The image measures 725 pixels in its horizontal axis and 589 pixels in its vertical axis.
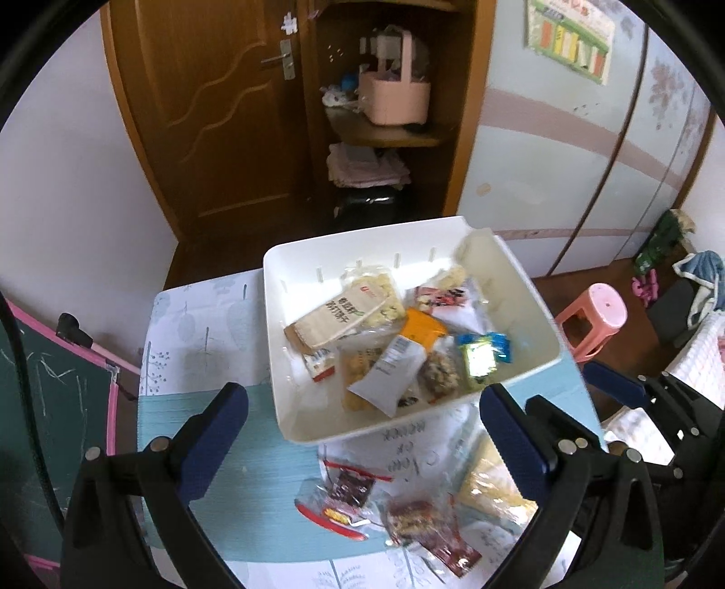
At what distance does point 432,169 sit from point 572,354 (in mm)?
971

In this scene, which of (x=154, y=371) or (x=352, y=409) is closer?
(x=352, y=409)

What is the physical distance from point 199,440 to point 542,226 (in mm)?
1262

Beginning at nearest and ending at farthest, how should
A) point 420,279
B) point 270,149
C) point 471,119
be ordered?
point 420,279 → point 471,119 → point 270,149

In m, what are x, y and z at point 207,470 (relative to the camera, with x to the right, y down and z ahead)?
(-0.051, 0.054, 0.071)

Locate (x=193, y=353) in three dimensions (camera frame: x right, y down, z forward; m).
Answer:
(-0.243, 0.067, 0.350)

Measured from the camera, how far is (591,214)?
3.032 feet

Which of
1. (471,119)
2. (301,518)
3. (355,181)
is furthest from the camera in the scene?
(355,181)

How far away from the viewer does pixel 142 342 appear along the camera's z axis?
943 mm

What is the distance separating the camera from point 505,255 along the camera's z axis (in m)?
0.34

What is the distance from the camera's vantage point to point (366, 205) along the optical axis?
1013mm

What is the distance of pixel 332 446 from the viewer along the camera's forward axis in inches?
11.35

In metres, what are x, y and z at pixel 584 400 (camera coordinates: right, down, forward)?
(0.335, 0.139, 0.299)

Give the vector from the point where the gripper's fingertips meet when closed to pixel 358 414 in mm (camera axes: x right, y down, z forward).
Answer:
(-2, 89, 174)

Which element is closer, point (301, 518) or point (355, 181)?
point (301, 518)

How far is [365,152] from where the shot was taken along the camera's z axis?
3.333 ft

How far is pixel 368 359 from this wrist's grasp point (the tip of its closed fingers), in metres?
0.17

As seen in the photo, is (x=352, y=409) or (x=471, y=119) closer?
(x=352, y=409)

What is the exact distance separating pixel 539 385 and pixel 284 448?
344 mm

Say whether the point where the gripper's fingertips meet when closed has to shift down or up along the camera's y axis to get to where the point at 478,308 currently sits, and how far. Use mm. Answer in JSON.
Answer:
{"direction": "up", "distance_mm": 33}

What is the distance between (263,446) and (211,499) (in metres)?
0.10

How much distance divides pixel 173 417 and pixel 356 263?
13.56 inches

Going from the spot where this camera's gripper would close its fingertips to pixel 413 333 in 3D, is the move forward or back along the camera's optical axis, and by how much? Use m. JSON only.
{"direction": "forward", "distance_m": 0.171}

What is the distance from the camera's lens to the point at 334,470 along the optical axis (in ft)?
0.89

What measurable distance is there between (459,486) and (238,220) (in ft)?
5.04

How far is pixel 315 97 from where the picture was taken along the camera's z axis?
0.92m

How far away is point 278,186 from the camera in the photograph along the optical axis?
4.208ft
